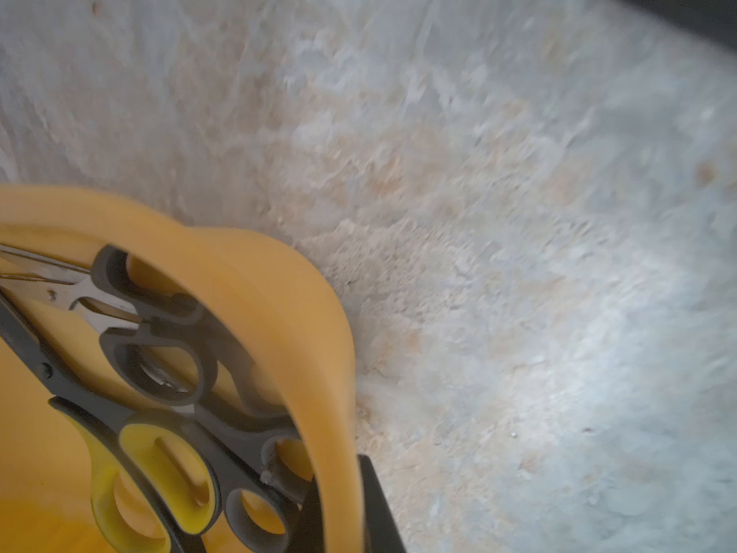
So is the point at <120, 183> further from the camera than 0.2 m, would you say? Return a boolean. false
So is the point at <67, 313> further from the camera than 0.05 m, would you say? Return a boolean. true
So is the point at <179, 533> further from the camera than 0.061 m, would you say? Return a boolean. true
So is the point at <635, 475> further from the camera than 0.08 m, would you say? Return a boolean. true
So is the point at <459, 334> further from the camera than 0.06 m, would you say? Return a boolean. true
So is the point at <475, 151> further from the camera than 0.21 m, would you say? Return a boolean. false
